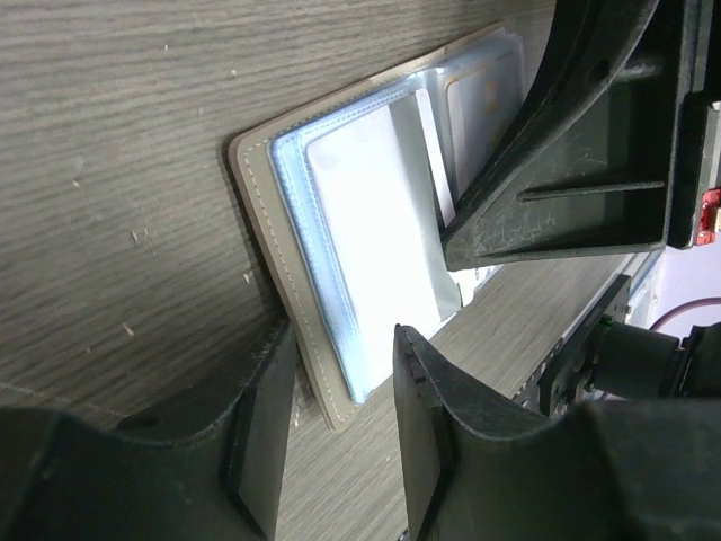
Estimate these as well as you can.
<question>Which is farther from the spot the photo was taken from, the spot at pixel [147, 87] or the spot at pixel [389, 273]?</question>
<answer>The spot at pixel [389, 273]</answer>
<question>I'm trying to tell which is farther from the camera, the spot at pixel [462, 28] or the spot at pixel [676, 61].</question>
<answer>The spot at pixel [462, 28]</answer>
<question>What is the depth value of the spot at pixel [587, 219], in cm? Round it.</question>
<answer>18 cm</answer>
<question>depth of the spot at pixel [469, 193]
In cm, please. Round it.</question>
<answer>18 cm</answer>
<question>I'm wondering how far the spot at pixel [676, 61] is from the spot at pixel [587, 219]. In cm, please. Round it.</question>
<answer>6 cm</answer>
